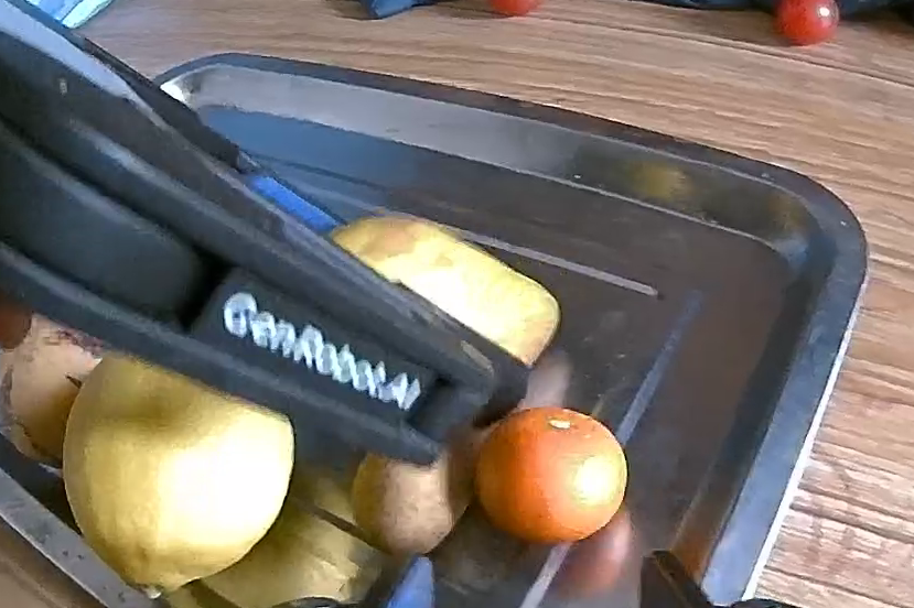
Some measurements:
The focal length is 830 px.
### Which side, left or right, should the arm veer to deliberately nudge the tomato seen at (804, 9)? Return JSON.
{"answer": "right"}

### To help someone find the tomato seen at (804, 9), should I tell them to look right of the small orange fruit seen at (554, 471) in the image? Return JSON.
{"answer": "yes"}

